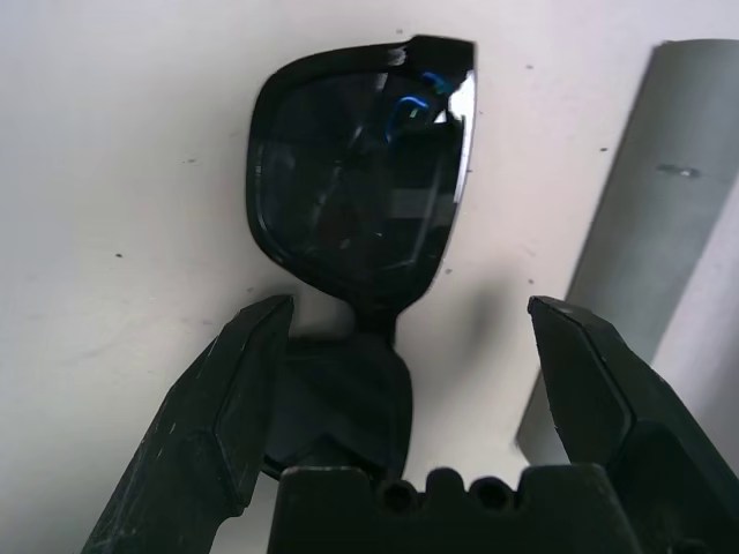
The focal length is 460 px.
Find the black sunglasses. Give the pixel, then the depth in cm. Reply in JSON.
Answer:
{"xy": [359, 221], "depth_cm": 11.4}

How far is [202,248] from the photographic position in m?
0.117

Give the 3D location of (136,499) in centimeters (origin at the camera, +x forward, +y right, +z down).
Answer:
(6.3, -3.3, 3.2)

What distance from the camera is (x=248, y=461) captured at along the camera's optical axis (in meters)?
0.089

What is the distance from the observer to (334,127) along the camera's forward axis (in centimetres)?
10.8

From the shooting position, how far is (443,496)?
5.9 centimetres

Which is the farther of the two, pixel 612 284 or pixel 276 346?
pixel 612 284

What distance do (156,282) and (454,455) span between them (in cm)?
12.6

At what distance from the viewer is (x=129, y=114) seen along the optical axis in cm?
10.0

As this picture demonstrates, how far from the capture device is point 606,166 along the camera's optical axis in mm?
142

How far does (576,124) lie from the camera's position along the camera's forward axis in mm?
133

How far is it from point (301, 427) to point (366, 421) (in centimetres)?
1.9

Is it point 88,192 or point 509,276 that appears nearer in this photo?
point 88,192

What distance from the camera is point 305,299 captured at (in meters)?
0.132

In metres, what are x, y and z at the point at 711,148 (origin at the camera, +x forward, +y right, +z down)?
(0.119, 0.090, -0.033)

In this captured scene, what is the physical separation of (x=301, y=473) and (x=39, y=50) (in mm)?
97

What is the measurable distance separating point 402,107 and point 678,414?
0.269ft

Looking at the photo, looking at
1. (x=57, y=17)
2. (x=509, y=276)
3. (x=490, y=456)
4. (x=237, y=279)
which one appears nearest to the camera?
(x=57, y=17)
